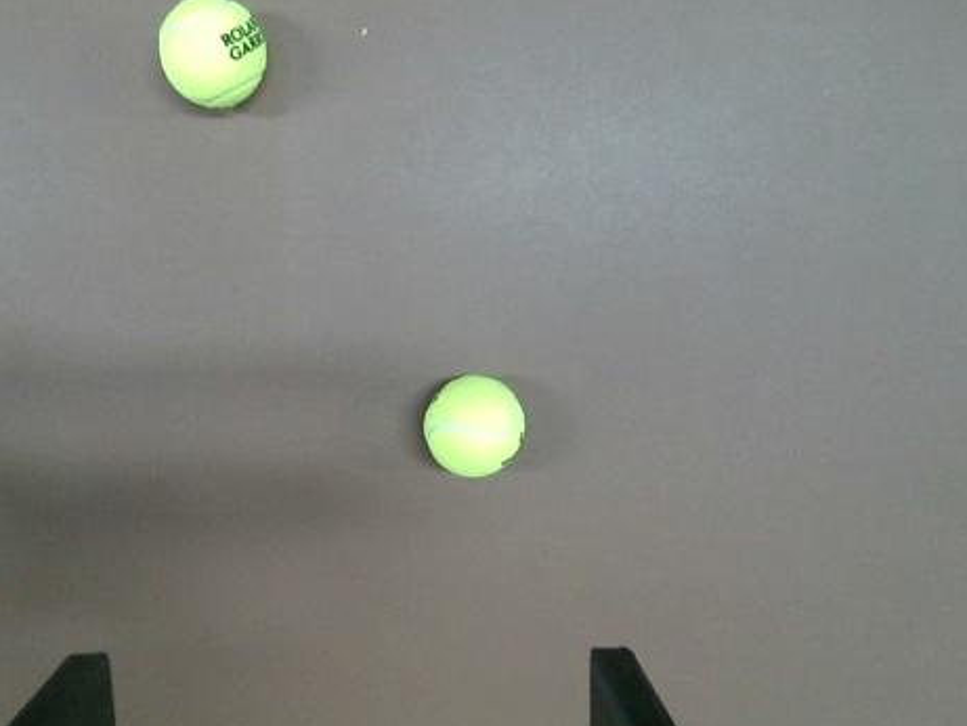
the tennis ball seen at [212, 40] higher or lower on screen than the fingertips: Higher.
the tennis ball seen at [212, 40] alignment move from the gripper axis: Left 10.4 cm, up 22.0 cm.
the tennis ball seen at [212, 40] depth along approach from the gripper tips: 36.0 cm.
